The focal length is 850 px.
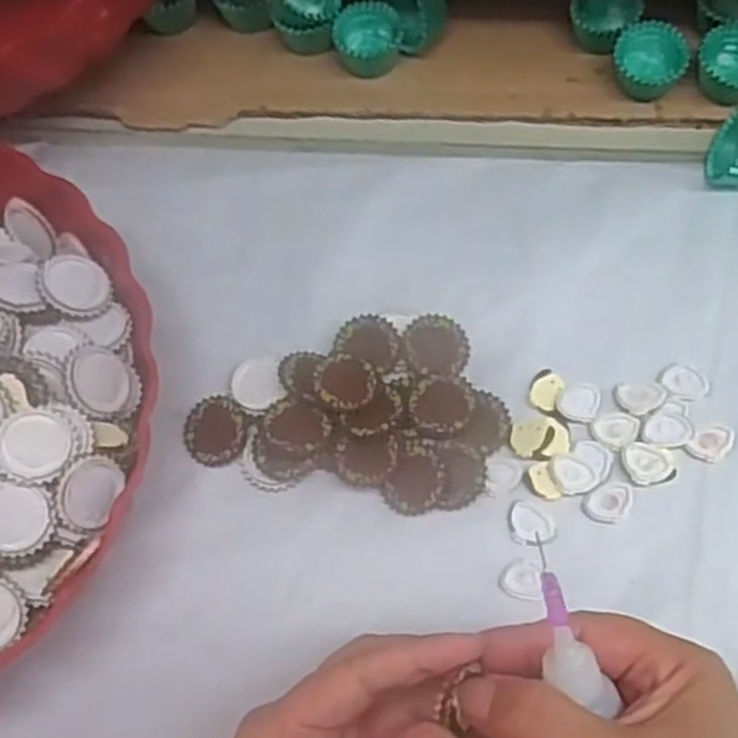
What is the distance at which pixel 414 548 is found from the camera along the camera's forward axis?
32.5 cm

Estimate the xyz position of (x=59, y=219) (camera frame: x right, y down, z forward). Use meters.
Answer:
(-0.128, -0.060, 0.373)

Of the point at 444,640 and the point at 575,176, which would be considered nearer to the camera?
the point at 444,640

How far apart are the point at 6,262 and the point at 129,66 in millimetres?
125

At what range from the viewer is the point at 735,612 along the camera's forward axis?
0.298 meters

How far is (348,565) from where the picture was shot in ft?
1.071

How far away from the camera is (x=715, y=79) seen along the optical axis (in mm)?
391

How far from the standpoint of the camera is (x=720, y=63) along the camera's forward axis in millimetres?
390

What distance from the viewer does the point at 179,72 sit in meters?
0.426

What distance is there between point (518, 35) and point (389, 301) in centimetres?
14.5

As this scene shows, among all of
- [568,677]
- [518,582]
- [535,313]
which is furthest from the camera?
[535,313]

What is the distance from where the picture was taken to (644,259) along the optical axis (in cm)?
36.7

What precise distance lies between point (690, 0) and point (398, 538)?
0.281 meters

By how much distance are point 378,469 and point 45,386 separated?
12.8 centimetres

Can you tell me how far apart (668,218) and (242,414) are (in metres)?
0.203

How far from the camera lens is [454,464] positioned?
1.092ft

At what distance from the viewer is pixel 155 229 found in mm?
400

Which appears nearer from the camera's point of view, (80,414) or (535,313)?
(80,414)

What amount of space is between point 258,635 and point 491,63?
0.913 feet

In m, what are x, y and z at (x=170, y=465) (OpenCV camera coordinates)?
(-0.081, 0.041, 0.353)

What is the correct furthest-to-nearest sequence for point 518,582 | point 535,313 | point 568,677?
1. point 535,313
2. point 518,582
3. point 568,677

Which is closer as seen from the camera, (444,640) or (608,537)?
(444,640)

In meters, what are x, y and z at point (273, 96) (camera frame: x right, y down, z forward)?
(-0.043, -0.125, 0.418)
